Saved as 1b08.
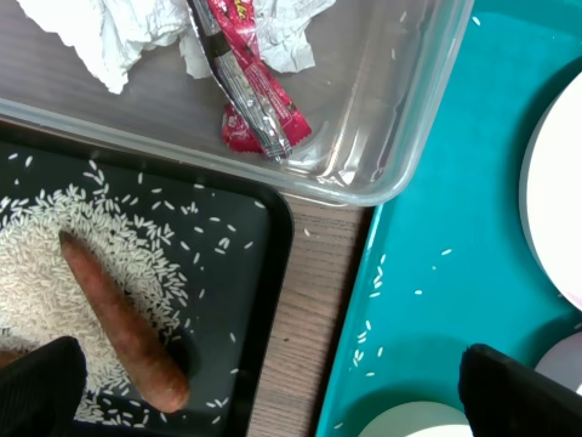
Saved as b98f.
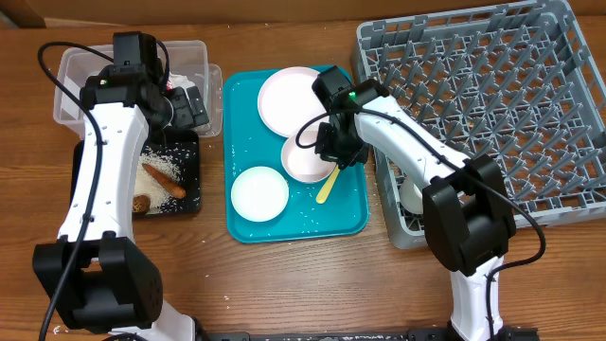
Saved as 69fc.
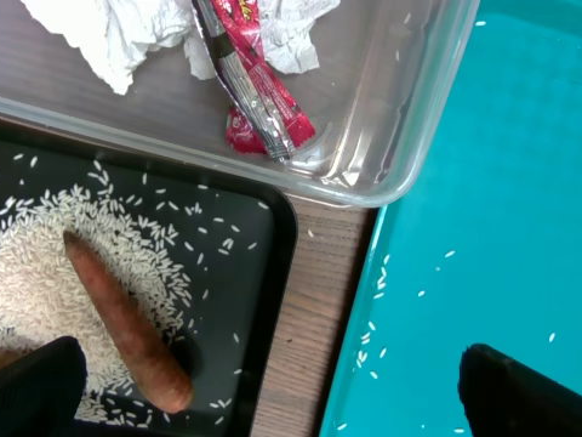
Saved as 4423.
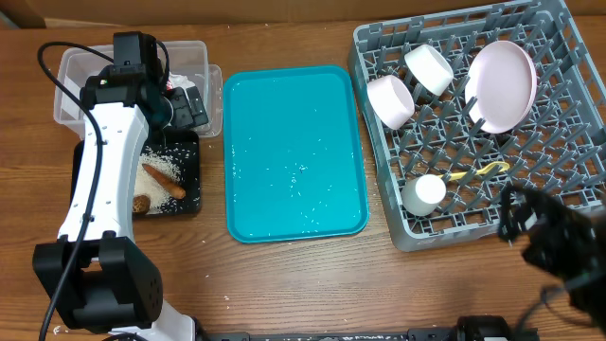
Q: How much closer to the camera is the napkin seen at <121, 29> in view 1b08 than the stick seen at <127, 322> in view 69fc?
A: 0.038 m.
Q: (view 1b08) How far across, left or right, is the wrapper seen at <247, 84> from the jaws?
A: Left 0.013 m.
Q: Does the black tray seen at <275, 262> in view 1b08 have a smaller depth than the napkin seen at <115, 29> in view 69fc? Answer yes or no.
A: No.
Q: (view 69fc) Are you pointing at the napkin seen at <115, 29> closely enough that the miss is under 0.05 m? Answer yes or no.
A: No.
